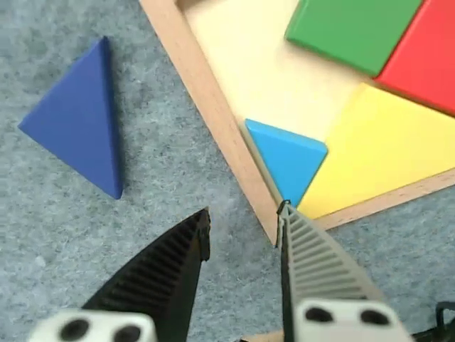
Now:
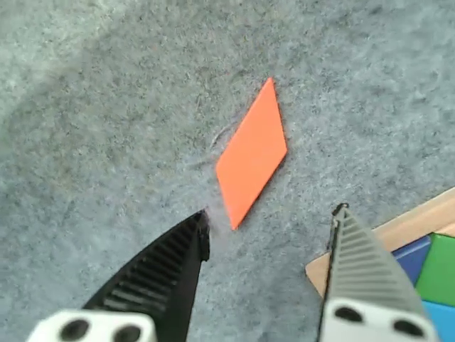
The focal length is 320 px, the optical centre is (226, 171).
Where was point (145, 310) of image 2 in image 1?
on the gripper
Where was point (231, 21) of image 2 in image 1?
out of view
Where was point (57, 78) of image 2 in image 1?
out of view
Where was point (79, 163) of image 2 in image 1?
out of view
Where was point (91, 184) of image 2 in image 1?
out of view
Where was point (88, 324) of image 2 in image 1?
on the gripper
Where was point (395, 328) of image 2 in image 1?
on the gripper
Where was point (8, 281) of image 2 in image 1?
out of view
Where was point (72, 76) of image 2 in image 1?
out of view
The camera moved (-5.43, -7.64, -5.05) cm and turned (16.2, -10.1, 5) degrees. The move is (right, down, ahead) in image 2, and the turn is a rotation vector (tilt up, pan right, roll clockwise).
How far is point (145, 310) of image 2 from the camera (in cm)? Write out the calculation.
Same point in image 1: it moves with the camera, so can't triangulate
Depth by eye ≈ 8.1 cm
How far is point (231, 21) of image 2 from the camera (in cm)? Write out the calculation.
Same point in image 1: out of view, so can't triangulate
Depth by eye ≈ 14.6 cm
